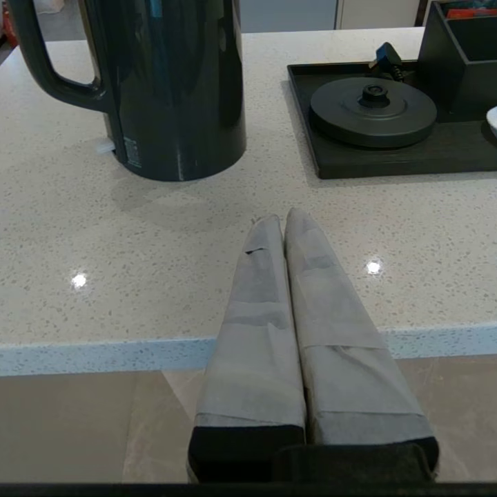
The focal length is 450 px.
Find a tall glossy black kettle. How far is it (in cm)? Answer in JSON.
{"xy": [166, 90], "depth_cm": 36.7}
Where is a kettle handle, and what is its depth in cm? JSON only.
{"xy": [85, 95], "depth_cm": 36.3}
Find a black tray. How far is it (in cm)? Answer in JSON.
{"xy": [460, 149], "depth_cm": 46.7}
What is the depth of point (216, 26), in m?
0.353
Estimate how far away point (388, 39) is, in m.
0.698
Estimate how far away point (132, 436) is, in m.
1.143
